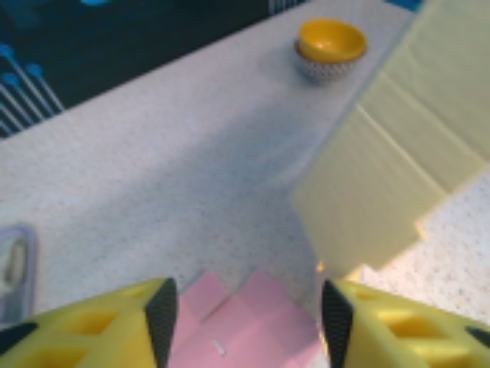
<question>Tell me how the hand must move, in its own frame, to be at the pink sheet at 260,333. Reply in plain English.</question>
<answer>1.2 cm to the right, 19.7 cm down and 13.0 cm forward in the hand's frame.</answer>
